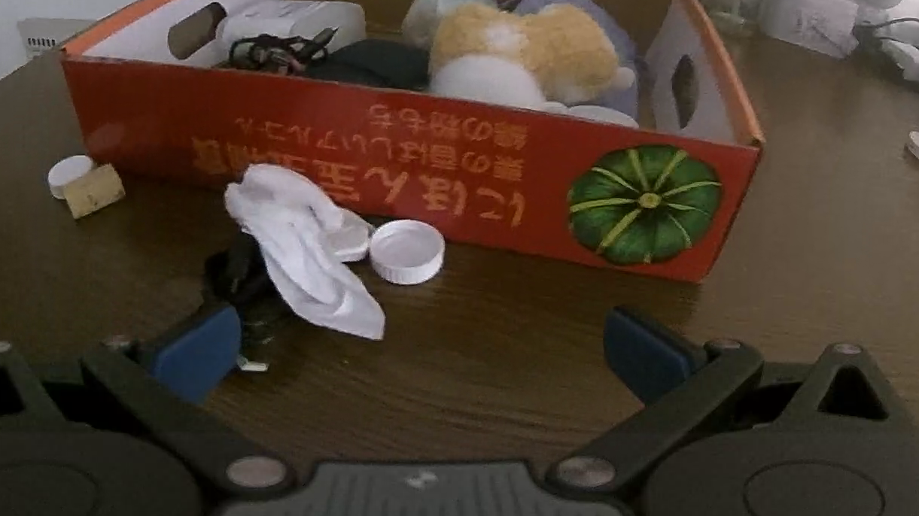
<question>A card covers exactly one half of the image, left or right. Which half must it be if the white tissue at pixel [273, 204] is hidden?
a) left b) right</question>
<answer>a</answer>
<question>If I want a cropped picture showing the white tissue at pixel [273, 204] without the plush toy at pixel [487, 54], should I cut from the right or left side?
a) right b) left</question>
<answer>a</answer>
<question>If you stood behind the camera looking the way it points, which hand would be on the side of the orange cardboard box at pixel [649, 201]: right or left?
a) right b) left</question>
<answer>a</answer>
